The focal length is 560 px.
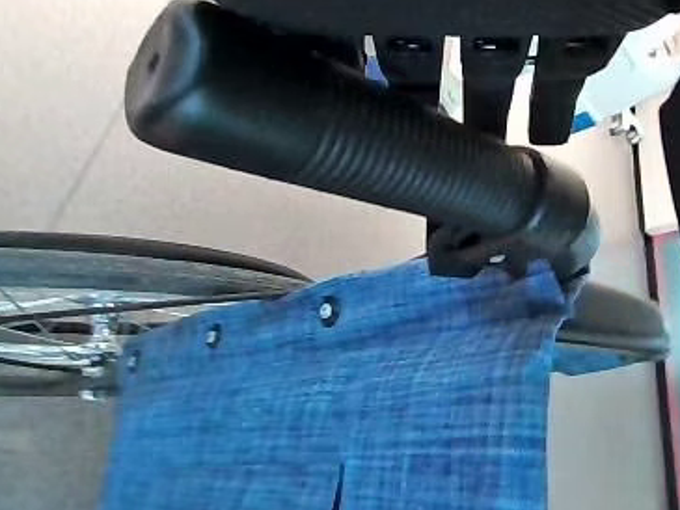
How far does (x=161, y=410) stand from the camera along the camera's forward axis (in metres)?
0.327

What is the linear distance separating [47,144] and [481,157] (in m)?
0.742

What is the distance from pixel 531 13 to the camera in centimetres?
6.9

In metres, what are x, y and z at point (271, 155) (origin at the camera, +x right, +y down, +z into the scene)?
(-0.010, -0.016, 0.091)

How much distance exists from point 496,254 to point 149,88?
0.274 ft

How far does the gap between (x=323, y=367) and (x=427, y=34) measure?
0.167 metres

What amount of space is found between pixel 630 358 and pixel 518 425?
66 mm

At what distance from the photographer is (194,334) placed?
12.68 inches

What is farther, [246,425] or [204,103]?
[246,425]

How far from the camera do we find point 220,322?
30.0cm

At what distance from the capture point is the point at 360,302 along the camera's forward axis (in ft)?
0.705

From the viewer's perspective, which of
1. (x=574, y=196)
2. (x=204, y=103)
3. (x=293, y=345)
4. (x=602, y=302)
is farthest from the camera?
(x=293, y=345)

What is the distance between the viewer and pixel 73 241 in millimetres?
260

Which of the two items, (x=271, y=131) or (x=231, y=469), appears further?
(x=231, y=469)

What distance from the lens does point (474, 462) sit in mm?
160

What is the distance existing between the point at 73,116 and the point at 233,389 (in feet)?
1.975

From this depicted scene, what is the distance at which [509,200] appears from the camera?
0.373 feet

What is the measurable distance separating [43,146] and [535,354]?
2.378 feet

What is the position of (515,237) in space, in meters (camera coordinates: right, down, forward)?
(0.039, -0.004, 0.123)

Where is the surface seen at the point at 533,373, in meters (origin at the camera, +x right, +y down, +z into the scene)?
(0.054, 0.033, 0.154)

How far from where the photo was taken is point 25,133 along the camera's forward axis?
2.398 feet

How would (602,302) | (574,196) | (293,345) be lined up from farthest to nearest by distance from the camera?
(293,345)
(602,302)
(574,196)

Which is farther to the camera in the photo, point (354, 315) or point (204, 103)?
point (354, 315)
